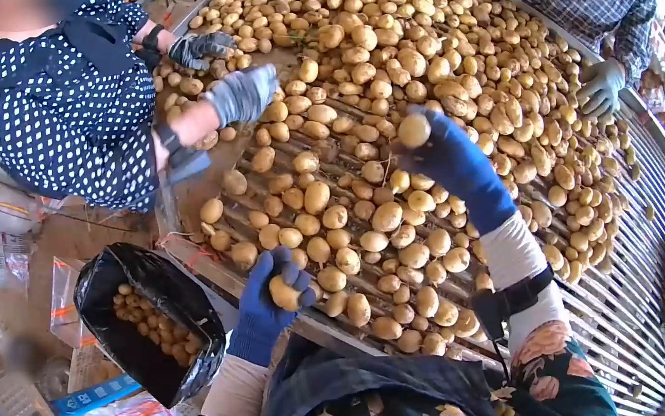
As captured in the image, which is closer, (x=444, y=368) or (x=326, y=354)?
(x=444, y=368)

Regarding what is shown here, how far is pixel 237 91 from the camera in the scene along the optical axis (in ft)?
1.283

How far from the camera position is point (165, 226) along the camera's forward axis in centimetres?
44.9

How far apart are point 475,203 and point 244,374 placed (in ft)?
1.214

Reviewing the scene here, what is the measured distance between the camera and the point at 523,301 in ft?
0.948

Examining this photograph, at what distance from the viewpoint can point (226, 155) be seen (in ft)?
1.718

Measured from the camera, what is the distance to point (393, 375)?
249mm

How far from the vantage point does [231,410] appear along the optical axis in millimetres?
284

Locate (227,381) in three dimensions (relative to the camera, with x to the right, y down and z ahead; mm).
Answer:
(-129, 224, 309)

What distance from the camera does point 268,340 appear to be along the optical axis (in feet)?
1.207

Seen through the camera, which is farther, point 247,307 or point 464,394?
point 247,307

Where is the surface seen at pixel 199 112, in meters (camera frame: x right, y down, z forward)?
(-0.191, -0.143, 0.378)

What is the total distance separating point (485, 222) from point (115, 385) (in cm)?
100.2

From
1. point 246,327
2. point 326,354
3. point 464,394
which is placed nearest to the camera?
point 464,394

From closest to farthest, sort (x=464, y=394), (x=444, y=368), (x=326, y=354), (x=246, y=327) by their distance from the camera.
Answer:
(x=464, y=394), (x=444, y=368), (x=246, y=327), (x=326, y=354)

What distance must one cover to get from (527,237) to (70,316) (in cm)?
135.1

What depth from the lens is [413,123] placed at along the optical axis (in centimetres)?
34.8

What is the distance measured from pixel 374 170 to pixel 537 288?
306 millimetres

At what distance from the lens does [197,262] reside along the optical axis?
43.1 centimetres

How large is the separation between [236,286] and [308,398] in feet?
0.779

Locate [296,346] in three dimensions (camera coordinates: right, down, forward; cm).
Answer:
(-6.6, 27.6, 52.9)

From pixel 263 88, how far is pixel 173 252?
12.22 inches
